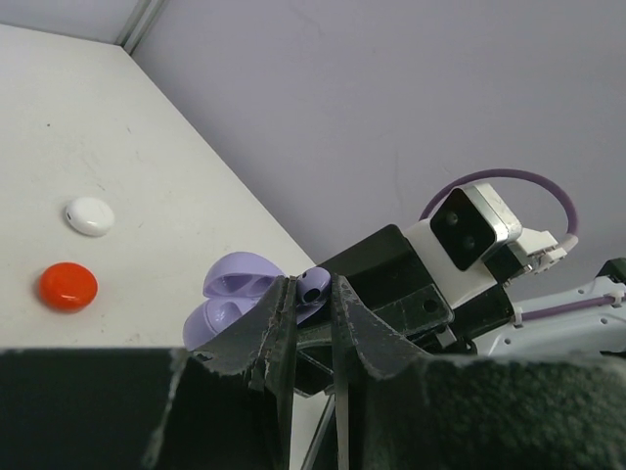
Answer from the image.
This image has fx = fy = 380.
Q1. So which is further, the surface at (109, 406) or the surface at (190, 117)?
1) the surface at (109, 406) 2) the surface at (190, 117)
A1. 2) the surface at (190, 117)

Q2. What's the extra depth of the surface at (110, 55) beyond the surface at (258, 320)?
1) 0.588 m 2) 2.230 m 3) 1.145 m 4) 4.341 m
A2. 1) 0.588 m

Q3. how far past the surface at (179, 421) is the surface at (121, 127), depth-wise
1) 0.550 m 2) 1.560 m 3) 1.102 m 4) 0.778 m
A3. 1) 0.550 m

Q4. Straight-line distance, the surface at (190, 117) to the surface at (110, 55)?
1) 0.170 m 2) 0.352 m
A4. 1) 0.170 m

